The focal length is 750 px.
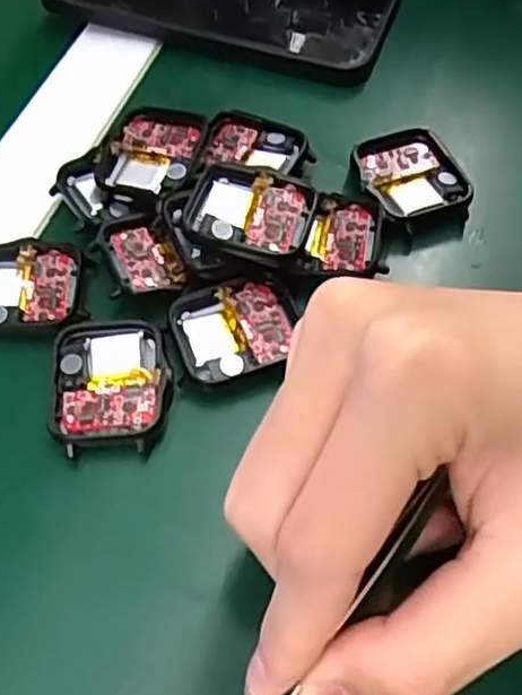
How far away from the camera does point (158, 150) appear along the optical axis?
0.29 metres

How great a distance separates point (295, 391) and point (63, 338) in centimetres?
10.7

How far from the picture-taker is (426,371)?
156 millimetres

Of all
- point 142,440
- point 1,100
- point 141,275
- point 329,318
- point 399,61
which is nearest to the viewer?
point 329,318

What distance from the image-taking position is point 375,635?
0.17 m

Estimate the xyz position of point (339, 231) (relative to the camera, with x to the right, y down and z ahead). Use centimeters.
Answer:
(2.9, -4.3, 27.5)

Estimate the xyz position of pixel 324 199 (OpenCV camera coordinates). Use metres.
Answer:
(0.024, -0.056, 0.280)

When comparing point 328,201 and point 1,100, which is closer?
point 328,201

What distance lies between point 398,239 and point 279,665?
160 millimetres

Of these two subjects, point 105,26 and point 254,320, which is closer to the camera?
point 254,320

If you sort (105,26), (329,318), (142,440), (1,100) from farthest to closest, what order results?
(1,100) → (105,26) → (142,440) → (329,318)

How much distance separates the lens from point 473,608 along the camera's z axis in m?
0.17

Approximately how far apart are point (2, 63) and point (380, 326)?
1402 mm

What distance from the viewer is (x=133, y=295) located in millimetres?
258

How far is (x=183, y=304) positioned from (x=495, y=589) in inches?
5.46

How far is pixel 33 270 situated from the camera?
0.27 metres

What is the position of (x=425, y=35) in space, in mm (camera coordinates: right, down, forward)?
(88, -167, 399)

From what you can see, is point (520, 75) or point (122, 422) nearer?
point (122, 422)

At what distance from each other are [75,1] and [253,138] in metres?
0.12

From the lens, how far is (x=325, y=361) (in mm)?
174

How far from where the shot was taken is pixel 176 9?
0.46m

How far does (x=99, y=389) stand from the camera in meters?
0.25

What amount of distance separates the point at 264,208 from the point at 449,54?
0.21 metres
